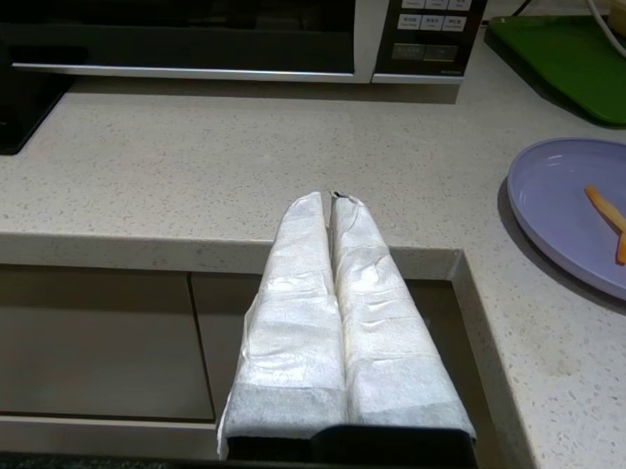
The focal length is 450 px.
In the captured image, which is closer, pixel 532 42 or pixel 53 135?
pixel 53 135

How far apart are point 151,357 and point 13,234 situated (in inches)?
8.25

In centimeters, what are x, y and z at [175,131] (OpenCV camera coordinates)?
(-13.8, -10.2, 44.0)

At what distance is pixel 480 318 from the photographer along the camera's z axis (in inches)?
12.73

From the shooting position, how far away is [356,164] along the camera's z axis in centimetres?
40.9

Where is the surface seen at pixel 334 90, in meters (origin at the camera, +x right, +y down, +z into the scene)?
(0.023, -0.160, 0.503)

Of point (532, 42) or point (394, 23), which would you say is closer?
point (394, 23)

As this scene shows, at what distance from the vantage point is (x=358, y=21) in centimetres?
43.7

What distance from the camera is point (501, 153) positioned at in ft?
1.443

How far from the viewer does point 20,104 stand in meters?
0.448

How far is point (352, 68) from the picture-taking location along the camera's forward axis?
0.480m

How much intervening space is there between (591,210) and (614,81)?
0.867ft

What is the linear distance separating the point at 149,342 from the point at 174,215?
17.7 cm

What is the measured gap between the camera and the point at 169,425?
61.0 centimetres

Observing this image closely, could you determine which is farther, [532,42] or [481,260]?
[532,42]

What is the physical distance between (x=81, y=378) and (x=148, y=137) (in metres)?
0.307

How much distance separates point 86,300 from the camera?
406 millimetres

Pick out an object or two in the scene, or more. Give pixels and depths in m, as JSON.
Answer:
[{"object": "desk", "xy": [182, 191], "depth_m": 0.380}]
